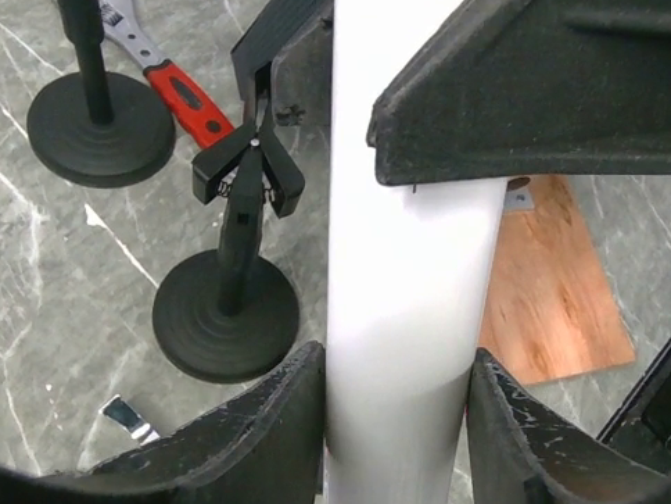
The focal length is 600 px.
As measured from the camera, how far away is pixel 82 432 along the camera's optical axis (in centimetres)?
43.1

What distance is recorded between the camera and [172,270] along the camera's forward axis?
487 mm

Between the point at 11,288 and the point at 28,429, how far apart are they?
10.5cm

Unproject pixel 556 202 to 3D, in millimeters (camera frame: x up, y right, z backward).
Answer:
(53, 231, -604)

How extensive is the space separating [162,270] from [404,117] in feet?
1.435

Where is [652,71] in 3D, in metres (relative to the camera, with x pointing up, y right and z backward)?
(0.031, 0.054, -0.097)

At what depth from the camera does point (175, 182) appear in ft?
1.752

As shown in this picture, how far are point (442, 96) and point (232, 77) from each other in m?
0.545

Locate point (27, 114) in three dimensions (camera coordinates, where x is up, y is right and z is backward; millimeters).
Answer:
(109, -243, -522)

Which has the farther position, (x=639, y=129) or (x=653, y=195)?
(x=653, y=195)

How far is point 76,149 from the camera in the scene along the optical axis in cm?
50.9

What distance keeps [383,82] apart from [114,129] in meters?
0.466

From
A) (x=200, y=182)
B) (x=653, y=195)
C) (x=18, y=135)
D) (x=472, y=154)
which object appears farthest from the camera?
(x=653, y=195)

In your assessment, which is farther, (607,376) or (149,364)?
(607,376)

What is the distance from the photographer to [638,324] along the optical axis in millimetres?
572

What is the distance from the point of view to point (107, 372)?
1.483 ft

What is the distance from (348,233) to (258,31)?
1.312ft

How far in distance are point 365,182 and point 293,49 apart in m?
0.231

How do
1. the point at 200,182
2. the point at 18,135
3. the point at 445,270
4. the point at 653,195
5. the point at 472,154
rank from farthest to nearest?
the point at 653,195 > the point at 18,135 > the point at 200,182 > the point at 445,270 > the point at 472,154

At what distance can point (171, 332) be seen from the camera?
461 mm

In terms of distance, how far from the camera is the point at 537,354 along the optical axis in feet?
1.699

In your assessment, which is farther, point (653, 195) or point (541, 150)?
point (653, 195)

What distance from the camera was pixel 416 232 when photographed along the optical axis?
10.8 cm
